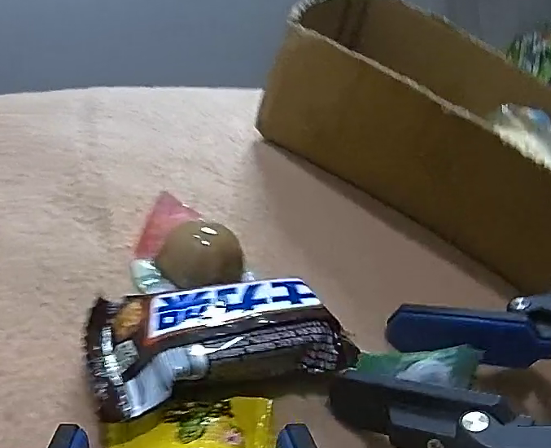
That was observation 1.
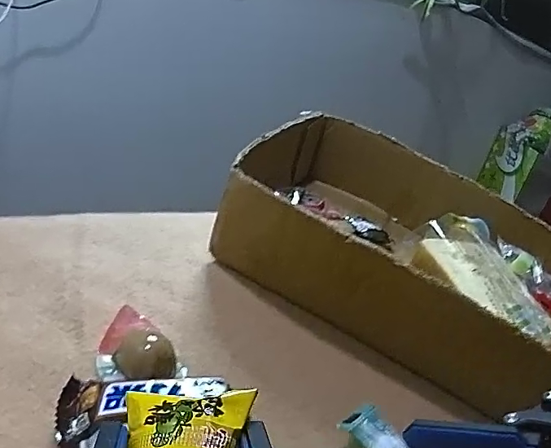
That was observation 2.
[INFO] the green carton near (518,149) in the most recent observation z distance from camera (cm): 94
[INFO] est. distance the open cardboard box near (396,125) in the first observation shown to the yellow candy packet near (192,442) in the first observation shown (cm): 15
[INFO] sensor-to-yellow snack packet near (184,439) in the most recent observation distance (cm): 10
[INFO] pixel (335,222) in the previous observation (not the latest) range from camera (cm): 21
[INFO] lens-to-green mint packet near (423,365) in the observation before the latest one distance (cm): 14
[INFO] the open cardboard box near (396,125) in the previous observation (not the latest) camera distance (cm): 20
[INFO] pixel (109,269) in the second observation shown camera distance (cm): 26
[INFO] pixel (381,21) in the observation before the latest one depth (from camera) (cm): 34
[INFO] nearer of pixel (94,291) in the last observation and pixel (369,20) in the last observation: pixel (94,291) in the last observation
